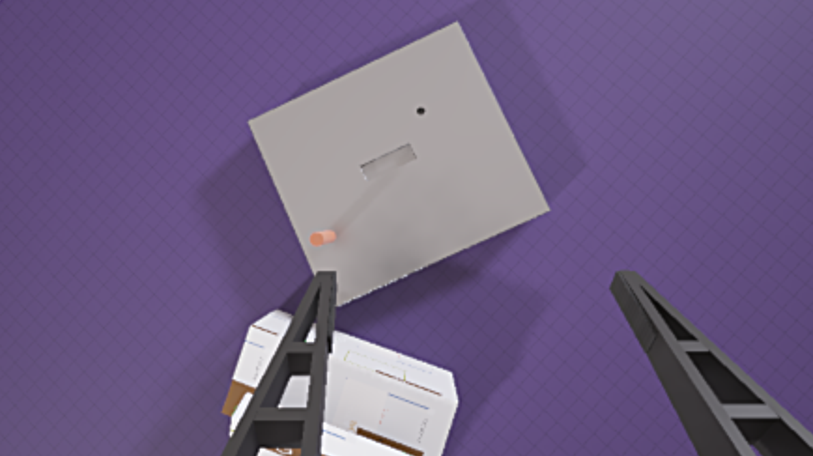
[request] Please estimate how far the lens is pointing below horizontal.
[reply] 88 degrees
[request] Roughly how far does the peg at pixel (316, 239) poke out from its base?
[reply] 36 millimetres
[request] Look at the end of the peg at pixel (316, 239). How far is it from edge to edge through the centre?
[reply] 7 millimetres
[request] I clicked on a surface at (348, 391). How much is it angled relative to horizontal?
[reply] 0 degrees
